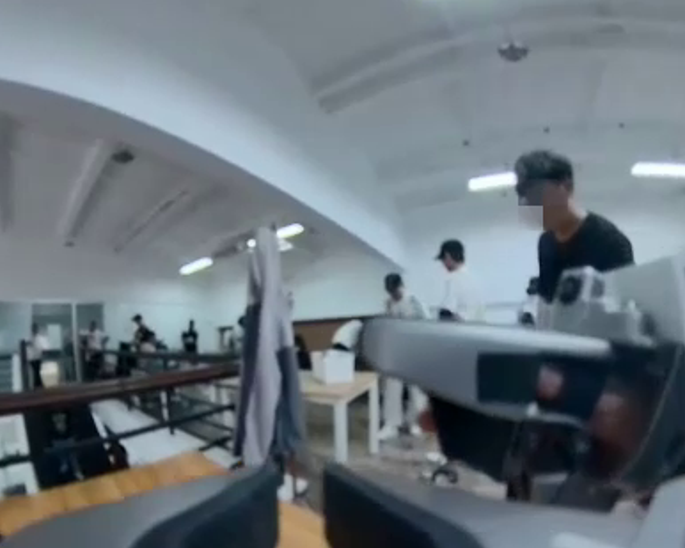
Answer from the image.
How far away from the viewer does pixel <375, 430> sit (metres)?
2.023 metres
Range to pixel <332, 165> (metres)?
2.584 metres
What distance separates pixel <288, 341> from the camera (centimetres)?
116.2 centimetres
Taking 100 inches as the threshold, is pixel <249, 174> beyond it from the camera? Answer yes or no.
No
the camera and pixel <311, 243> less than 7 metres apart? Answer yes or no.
Yes
